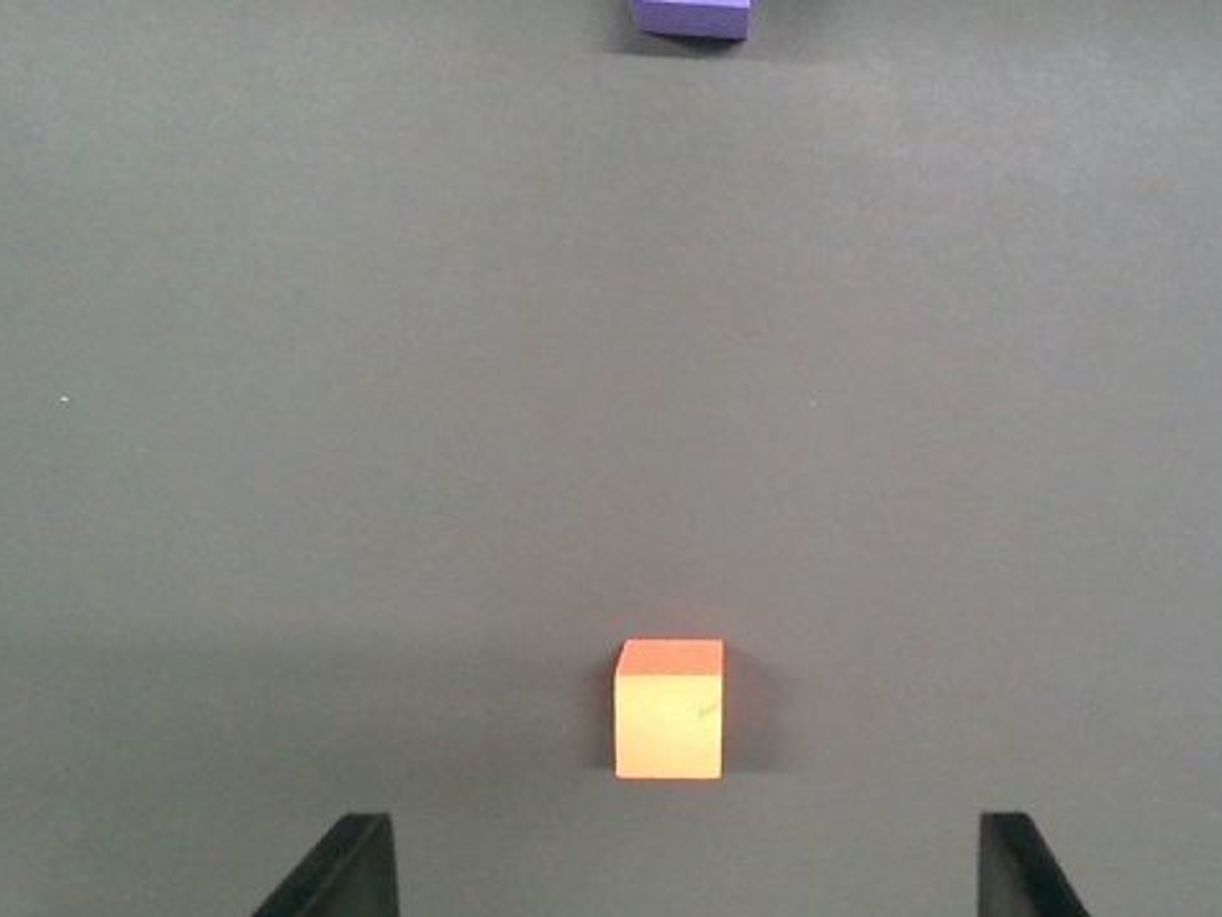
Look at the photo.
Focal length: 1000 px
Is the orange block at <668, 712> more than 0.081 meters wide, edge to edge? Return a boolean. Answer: False
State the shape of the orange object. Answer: It is shaped like a cube.
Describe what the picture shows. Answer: An orange block sits on a plain grey surface between two dark gripper fingers at the bottom edge, with a purple block partly visible at the top.
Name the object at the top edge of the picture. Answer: It is a purple block, partly cut off by the edge of the picture.
